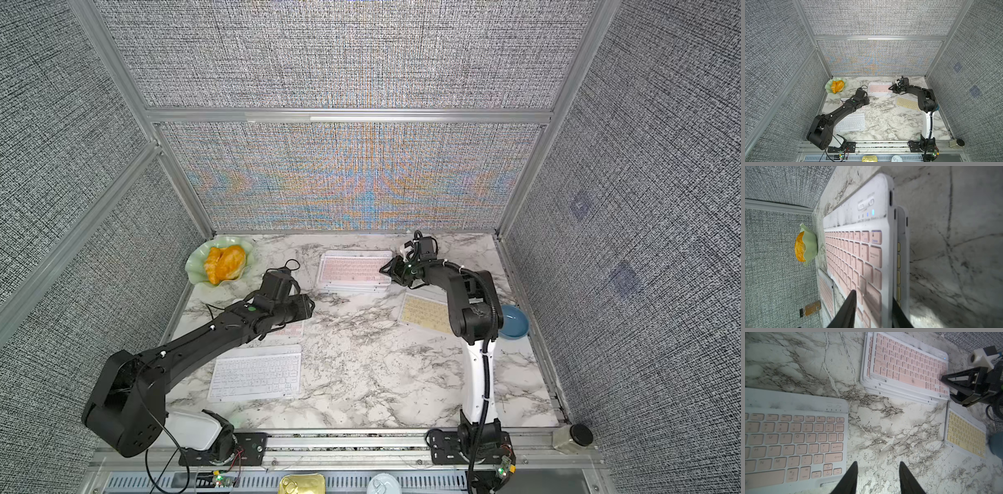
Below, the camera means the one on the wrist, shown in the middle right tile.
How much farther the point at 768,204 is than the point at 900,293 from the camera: 0.427 m.
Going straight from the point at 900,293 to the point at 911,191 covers 0.097 m.
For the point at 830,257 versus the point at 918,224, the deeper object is the point at 830,257.
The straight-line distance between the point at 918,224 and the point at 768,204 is 0.803 m.
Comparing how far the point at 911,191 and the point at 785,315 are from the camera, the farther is the point at 785,315.
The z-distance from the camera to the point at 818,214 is 0.437 m.
